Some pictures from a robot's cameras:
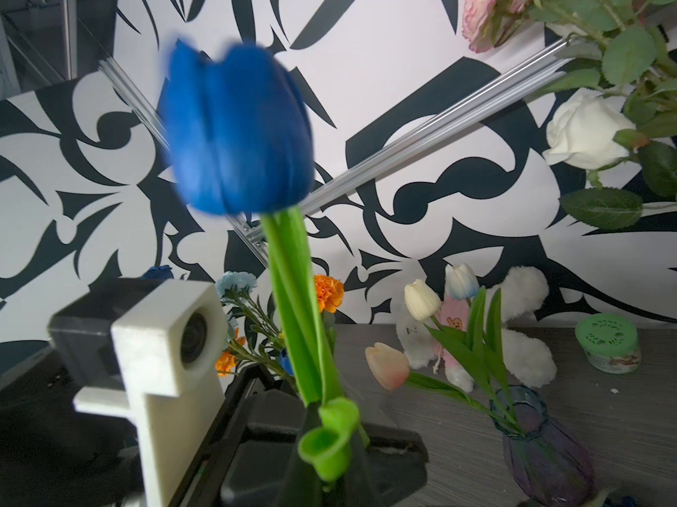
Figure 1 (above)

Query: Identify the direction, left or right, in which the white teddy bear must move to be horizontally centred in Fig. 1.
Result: Left
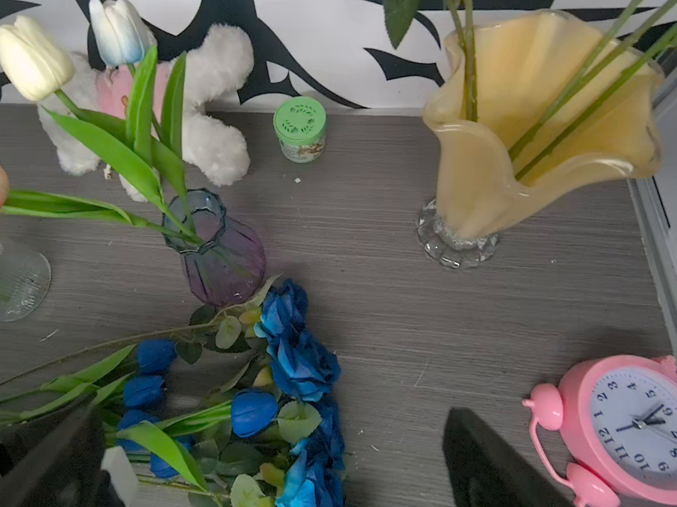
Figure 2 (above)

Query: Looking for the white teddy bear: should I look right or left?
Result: Left
